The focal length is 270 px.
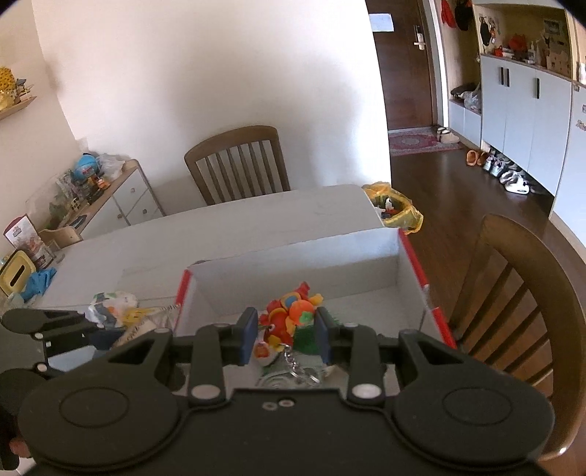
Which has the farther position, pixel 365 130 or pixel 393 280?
pixel 365 130

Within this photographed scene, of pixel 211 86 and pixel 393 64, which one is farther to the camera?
pixel 393 64

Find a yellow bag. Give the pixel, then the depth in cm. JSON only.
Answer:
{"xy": [397, 205], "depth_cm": 127.7}

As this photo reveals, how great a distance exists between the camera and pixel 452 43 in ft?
5.701

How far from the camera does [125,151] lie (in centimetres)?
121.4

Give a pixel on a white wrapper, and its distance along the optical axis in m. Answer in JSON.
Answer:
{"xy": [110, 306], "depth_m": 0.422}

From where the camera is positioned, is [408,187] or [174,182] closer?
[174,182]

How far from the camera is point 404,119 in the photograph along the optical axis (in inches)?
99.89

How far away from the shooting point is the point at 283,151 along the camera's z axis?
127.0 cm

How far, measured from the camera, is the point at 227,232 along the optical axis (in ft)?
1.909

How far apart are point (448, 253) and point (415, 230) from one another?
321 millimetres

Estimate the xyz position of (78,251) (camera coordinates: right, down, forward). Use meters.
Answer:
(-0.733, 0.006, 0.750)

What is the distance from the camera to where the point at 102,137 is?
3.736 feet

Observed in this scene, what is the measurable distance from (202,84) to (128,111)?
421 millimetres

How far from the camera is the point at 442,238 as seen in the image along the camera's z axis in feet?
4.679

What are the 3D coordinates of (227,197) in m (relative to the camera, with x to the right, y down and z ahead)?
(-0.300, -0.263, 1.340)

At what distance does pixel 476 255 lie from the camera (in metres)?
0.463

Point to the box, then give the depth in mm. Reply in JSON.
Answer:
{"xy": [293, 260], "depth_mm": 339}

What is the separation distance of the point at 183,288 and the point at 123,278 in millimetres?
348

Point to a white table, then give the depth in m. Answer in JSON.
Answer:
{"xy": [220, 227], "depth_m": 0.603}

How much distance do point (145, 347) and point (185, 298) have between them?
0.820 feet
